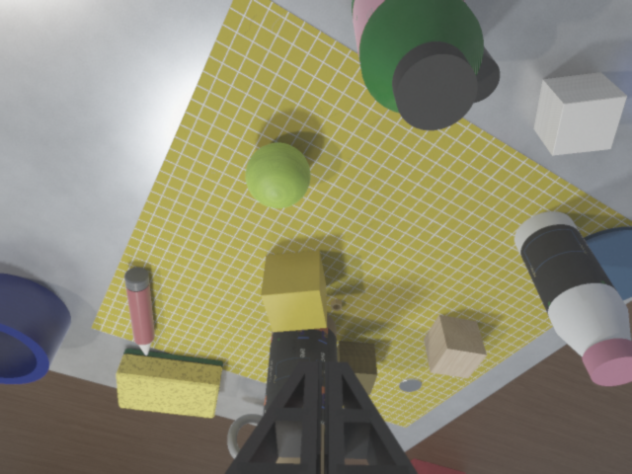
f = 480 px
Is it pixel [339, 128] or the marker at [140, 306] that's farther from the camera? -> the marker at [140, 306]
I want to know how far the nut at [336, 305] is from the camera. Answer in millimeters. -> 429 millimeters
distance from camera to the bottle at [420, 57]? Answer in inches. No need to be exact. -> 7 inches
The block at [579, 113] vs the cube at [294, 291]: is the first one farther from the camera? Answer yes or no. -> no
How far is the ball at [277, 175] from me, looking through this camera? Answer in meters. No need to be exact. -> 0.29 meters
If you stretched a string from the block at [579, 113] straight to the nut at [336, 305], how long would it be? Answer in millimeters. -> 245 millimeters
